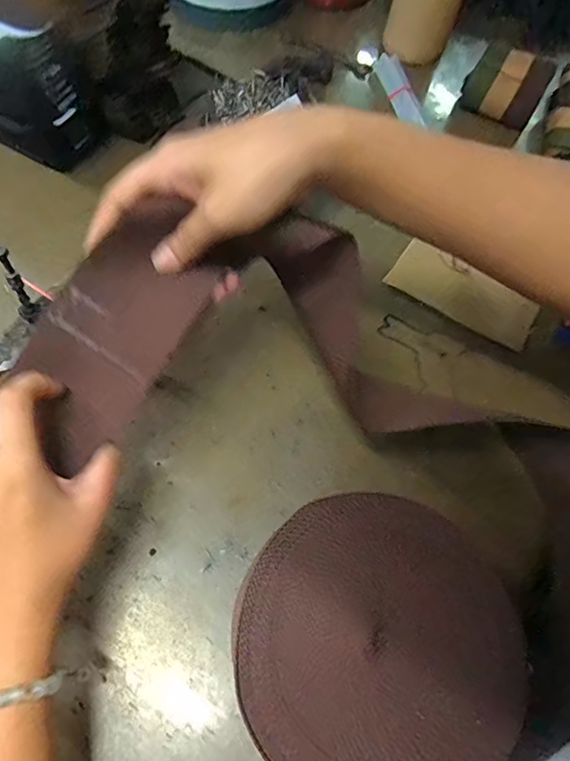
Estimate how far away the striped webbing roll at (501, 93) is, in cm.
55.8
